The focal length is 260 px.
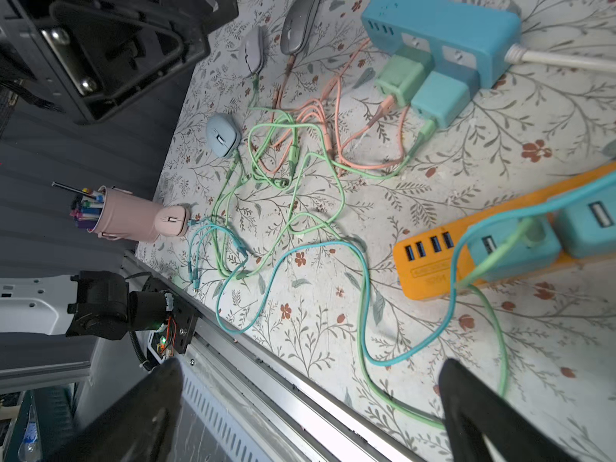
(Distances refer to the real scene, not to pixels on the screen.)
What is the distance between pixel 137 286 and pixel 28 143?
34.7 cm

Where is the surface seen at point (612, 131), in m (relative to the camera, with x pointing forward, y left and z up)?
(0.179, -0.218, 0.066)

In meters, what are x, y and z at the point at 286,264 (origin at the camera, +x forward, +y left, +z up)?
(0.342, 0.028, -0.040)

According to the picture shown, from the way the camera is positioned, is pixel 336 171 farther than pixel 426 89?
Yes

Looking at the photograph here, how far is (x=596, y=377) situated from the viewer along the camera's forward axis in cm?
16.2

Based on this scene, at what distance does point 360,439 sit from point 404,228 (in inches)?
7.44

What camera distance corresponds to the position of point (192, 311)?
0.438 metres

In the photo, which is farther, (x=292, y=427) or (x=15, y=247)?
(x=15, y=247)

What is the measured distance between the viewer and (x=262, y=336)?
341mm

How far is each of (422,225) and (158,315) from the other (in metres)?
0.448

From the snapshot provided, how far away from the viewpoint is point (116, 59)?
0.452ft

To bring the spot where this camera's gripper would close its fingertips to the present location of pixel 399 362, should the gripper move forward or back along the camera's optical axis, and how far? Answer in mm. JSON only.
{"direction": "forward", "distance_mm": 138}

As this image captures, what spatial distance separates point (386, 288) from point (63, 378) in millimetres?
808

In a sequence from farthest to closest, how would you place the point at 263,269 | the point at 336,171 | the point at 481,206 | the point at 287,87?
the point at 287,87
the point at 263,269
the point at 336,171
the point at 481,206

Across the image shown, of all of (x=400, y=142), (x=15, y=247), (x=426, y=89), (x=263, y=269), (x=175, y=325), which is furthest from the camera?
(x=15, y=247)

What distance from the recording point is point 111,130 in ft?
2.085

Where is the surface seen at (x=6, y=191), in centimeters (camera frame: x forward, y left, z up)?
(53.2, 60.6, 7.3)

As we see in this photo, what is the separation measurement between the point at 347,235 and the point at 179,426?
1.232 ft

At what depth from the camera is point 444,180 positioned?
0.243 meters

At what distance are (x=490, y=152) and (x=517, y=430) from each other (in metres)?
0.225

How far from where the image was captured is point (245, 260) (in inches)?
14.55

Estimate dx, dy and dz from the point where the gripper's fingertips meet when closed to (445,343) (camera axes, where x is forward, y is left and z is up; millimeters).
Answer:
(119, -113, -39)

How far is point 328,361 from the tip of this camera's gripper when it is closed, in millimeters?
199

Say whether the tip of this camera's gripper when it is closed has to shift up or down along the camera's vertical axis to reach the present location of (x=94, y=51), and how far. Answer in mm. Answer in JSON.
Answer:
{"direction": "up", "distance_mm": 134}

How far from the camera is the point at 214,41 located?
2.090 feet

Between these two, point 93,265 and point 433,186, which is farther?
point 93,265

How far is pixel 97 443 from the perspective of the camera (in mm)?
62
